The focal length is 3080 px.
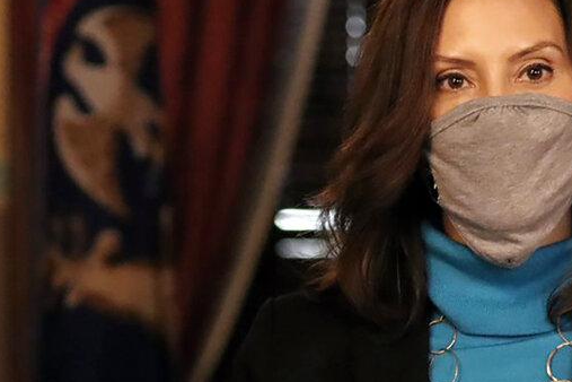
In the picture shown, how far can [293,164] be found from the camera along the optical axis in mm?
8036

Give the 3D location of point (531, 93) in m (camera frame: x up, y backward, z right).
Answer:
(0.11, -3.37, 0.27)

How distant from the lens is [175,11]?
24.6ft

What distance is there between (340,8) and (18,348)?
1.22 meters

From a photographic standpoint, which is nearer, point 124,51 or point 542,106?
point 542,106

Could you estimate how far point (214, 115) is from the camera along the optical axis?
24.6 ft

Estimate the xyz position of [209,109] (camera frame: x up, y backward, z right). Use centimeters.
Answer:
(20, -750, -19)

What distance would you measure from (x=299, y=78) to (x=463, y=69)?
4217 mm

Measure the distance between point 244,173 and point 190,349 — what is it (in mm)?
451

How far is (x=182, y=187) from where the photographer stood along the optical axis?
755cm

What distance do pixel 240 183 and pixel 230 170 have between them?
0.05 metres

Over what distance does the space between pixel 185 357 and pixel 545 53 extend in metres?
4.21

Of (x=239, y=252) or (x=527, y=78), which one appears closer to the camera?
(x=527, y=78)

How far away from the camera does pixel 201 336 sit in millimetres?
7568

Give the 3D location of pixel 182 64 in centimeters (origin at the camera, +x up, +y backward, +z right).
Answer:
(30, -749, -25)

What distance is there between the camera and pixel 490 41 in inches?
132

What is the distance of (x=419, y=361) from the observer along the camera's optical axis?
342cm

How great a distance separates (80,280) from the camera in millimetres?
7232

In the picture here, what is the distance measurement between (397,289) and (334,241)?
169mm

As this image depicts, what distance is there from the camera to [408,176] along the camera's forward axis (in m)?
3.45
